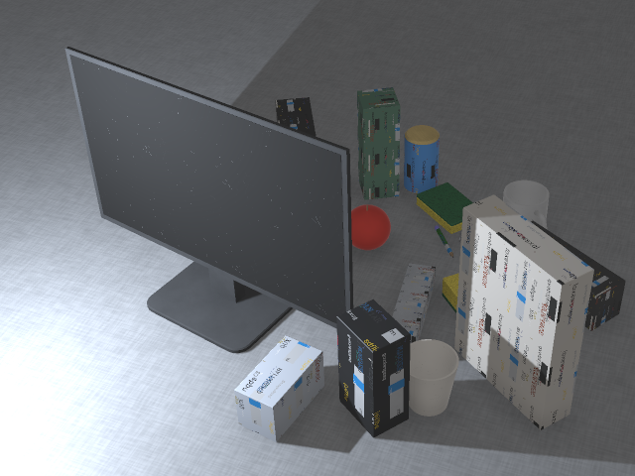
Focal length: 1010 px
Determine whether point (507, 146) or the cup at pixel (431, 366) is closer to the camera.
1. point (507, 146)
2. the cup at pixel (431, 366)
2
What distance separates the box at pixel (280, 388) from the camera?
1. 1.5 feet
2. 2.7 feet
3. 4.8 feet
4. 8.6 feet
3
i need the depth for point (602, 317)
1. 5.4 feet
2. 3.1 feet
1
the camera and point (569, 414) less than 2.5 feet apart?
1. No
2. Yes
1
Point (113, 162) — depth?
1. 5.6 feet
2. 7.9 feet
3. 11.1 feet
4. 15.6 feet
1
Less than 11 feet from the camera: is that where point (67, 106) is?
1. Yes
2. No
1
